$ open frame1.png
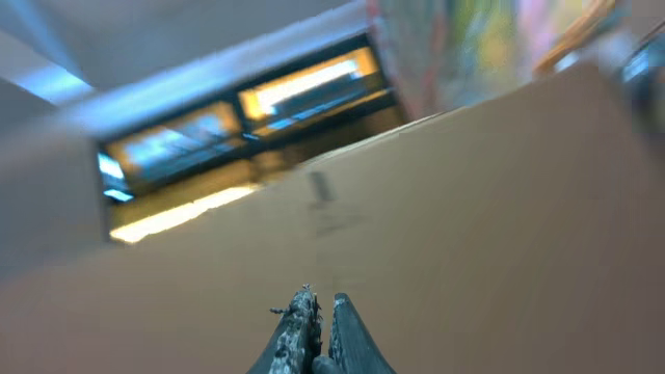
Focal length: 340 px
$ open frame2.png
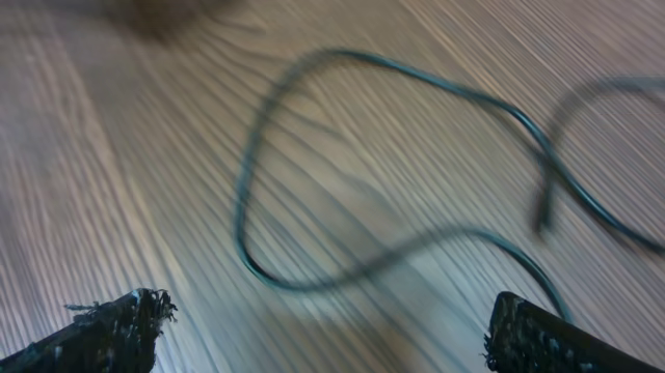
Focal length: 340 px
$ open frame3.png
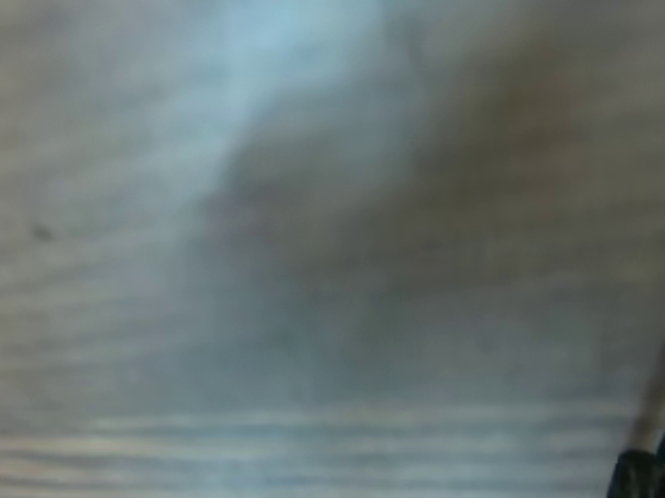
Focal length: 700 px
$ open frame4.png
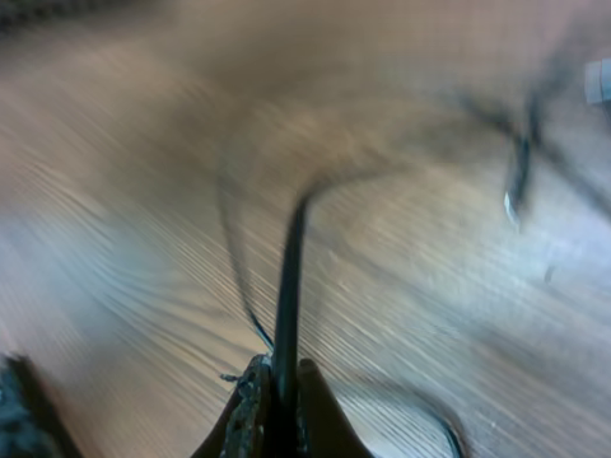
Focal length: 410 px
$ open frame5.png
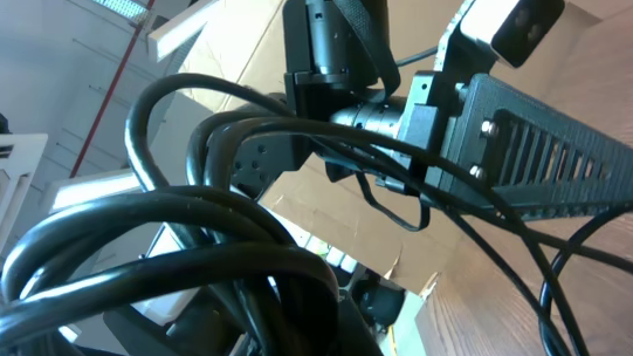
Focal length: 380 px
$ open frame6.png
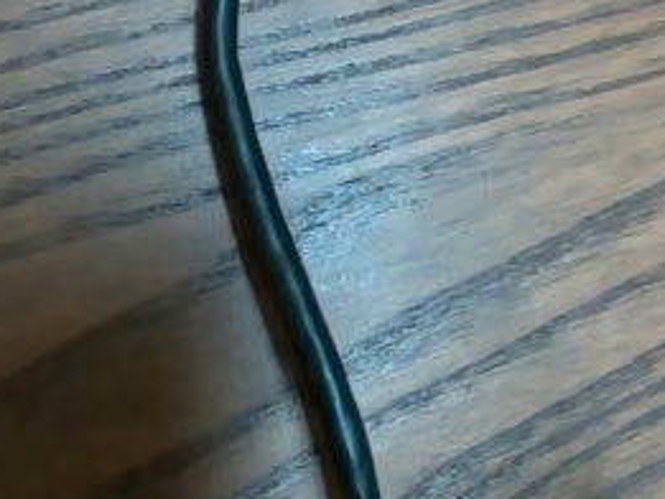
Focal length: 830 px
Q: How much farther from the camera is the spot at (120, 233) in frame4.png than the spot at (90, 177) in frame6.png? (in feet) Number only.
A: 0.9
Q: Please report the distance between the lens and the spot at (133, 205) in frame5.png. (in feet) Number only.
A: 0.2
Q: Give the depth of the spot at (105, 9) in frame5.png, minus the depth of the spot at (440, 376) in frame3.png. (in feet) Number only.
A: 9.4
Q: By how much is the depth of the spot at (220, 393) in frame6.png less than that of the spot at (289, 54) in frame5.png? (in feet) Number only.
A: 0.5
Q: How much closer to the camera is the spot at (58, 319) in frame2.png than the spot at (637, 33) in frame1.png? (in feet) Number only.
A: 1.4
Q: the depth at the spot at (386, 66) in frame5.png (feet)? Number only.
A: 0.8
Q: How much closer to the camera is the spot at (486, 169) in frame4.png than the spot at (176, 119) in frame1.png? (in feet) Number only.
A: 8.9
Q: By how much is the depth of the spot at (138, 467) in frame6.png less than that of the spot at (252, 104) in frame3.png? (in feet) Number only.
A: 0.2
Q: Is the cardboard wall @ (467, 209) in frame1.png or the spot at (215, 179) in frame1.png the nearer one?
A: cardboard wall @ (467, 209) in frame1.png
